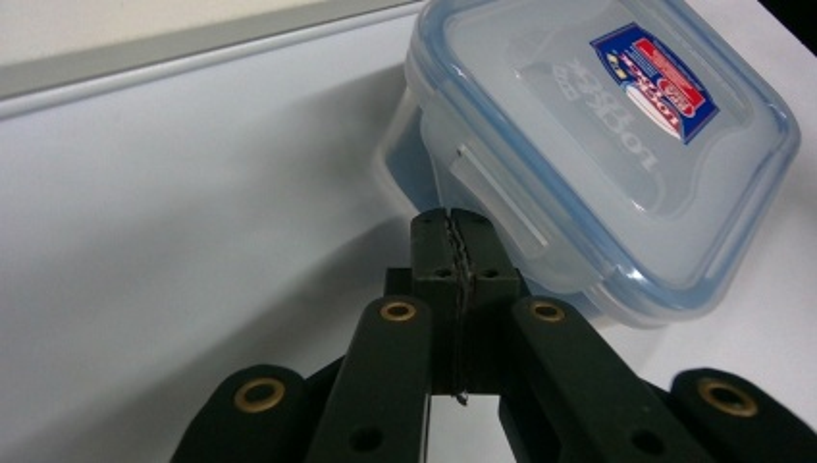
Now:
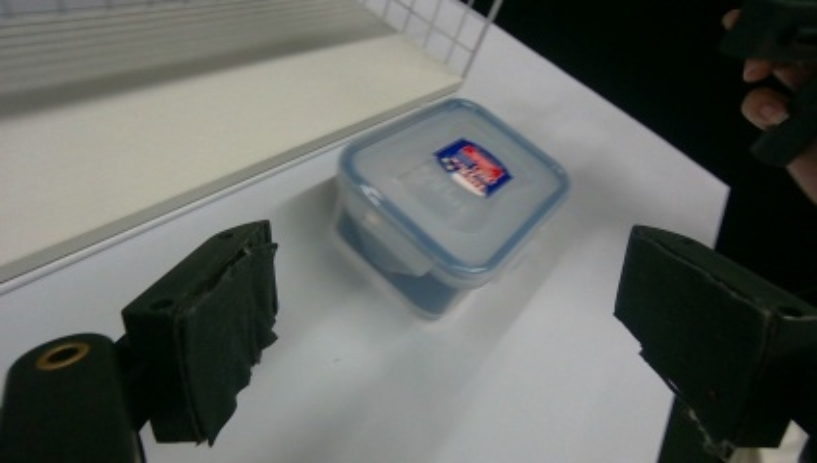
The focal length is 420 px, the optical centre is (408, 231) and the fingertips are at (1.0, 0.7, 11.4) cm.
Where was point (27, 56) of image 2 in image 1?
out of view
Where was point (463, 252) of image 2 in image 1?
[653, 258]
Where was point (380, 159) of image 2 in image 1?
[494, 32]
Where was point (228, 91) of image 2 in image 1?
out of view
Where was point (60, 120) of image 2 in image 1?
out of view
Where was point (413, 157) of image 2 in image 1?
[554, 40]
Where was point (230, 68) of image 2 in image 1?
out of view
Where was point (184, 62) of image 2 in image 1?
out of view
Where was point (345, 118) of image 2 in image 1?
out of view
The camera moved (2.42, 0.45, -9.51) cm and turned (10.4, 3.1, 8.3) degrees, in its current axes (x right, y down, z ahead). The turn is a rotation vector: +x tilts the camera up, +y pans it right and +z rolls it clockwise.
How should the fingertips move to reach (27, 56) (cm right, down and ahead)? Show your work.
Same point in image 1: out of view, so can't triangulate
Depth by eye ≈ 21.7 cm
Right of the camera ≈ -19.9 cm
Down from the camera ≈ -9.1 cm
From the fingertips = (right, down, depth) - fingertips = (-19.9, -9.1, 21.7) - (1.0, 0.7, 11.4) = (-20.9, -9.8, 10.3) cm
Is that point where the fingertips would close? no
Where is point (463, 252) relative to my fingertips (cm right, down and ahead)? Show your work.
Same point in image 1: (653, 258)
Lens distortion: small
With the camera's turn undone = (653, 258) rotated by (-10.4, -3.1, -8.3) degrees = (635, 300)
Parallax in x = 635 - 463 = 172 px
Pixels from centre = 635 - 408 = 227 px
Depth = (focal length × move right - pixels from centre × move ahead) / parallax = (420 × 2.42 - 227 × (-9.51)) / 172 = (1016.4 - (-2158.77)) / 172 = 3175.17 / 172 = 18.5 cm
Right of the camera = (x - centre x) × depth / focal length = (463 - 408) × 18.5 / 420 = 2.4 cm
Down from the camera = (y - centre y) × depth / focal length = (252 - 231) × 18.5 / 420 = 0.9 cm
From the fingertips = (right, down, depth) - fingertips = (2.4, 0.9, 18.5) - (1.0, 0.7, 11.4) = (1.4, 0.2, 7.1) cm
Is that point where the fingertips would close? no
